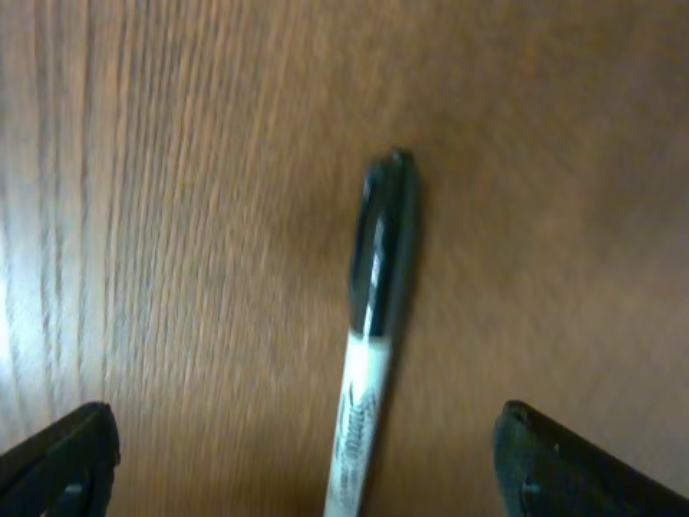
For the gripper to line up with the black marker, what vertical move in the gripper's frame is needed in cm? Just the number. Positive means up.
2.3
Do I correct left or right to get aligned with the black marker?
right
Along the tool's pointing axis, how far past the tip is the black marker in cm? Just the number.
4.3
